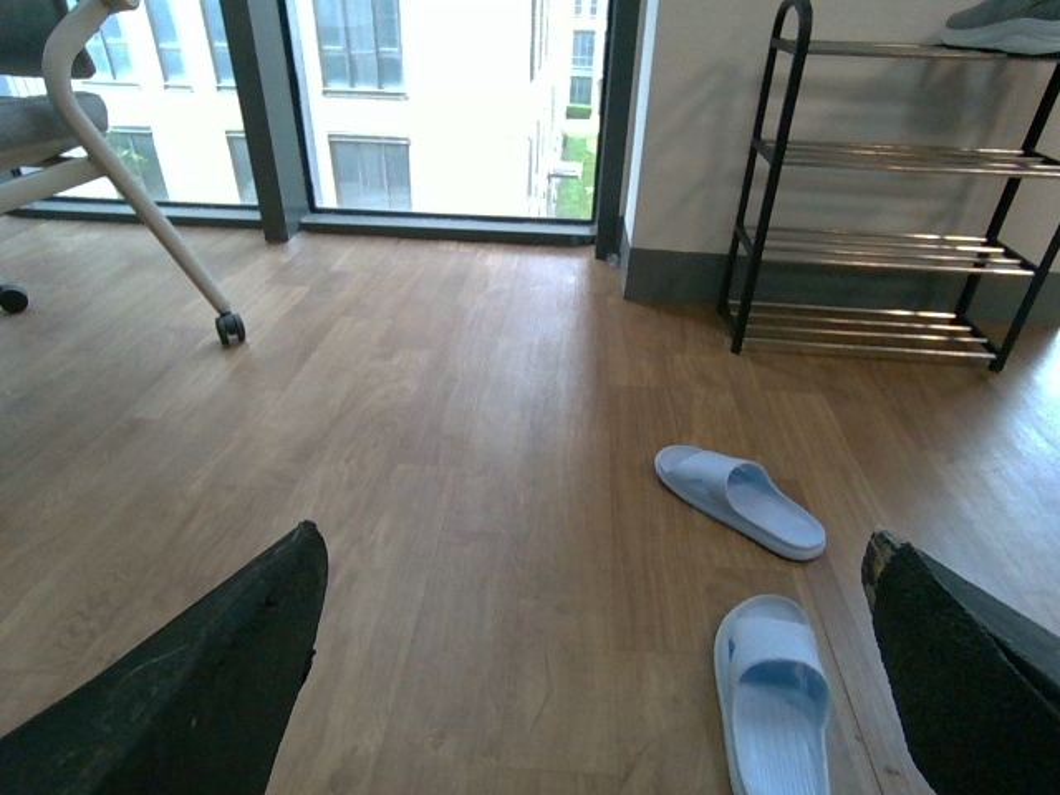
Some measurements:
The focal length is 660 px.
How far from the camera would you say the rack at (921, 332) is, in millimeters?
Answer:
Looks like 1280 mm.
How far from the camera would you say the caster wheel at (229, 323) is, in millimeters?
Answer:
Looks like 1194 mm.
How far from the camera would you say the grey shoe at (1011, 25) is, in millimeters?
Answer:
Looks like 942 mm.
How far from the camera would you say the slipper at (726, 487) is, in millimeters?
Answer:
Looks like 797 mm.
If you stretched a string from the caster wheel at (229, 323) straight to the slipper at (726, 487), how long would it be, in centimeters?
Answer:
Around 91 cm.
